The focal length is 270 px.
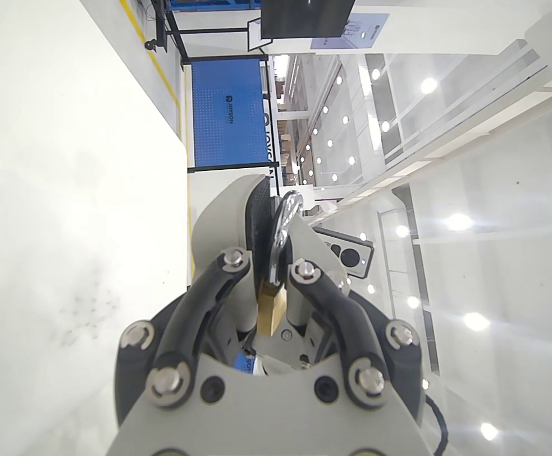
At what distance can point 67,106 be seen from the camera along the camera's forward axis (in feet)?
0.786

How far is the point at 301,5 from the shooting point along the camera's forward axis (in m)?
2.048

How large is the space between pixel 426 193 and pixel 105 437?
8.311m

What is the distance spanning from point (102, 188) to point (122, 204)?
0.053 metres

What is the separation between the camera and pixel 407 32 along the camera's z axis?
307.0 centimetres

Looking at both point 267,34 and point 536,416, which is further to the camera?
point 536,416

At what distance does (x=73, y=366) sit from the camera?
0.257 meters

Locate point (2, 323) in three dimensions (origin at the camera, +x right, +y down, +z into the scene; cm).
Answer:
(-19.0, 6.7, 17.9)

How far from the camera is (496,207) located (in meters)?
5.927

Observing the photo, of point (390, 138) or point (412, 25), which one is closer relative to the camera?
point (412, 25)

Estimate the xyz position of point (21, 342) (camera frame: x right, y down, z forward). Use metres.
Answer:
(-0.191, 0.086, 0.195)

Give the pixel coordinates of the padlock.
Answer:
(271,310)

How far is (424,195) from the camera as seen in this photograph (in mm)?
7352

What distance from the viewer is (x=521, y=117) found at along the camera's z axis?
4965 millimetres

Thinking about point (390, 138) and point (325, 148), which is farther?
point (325, 148)

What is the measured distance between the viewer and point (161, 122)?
50.9cm

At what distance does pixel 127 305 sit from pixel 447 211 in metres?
8.022

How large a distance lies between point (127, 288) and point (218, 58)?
372.6 cm
